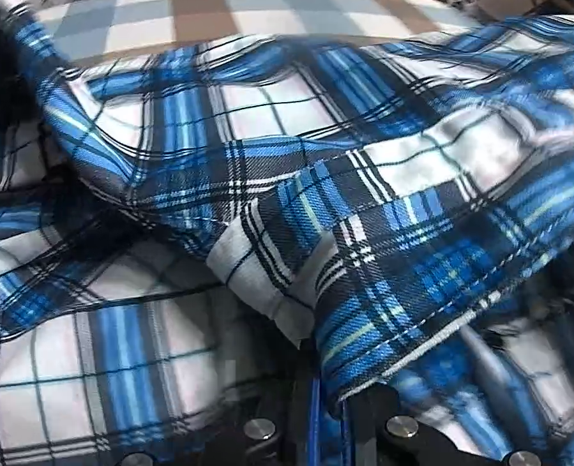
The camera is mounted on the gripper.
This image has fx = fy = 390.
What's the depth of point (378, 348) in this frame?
9 cm
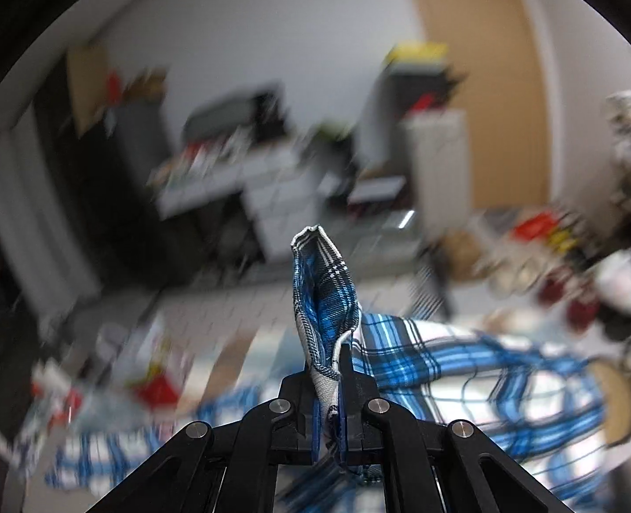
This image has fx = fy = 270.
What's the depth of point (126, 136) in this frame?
119 cm
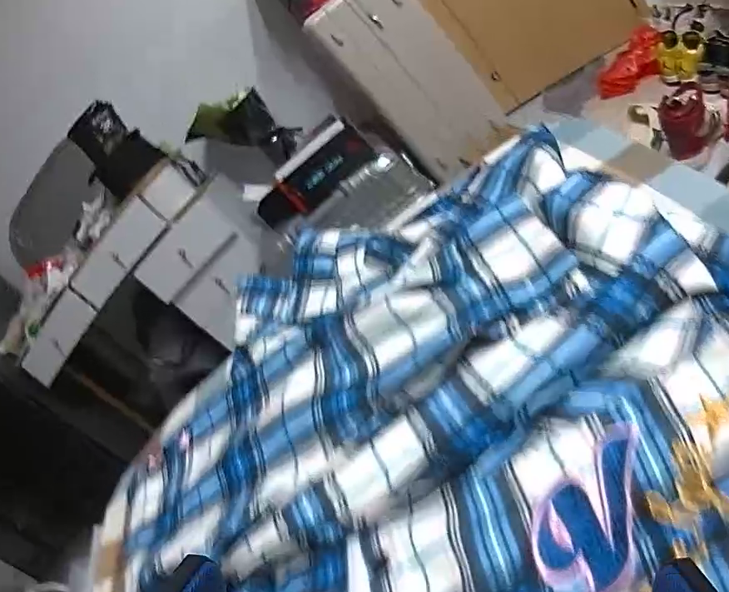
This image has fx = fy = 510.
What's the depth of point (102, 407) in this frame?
173 cm
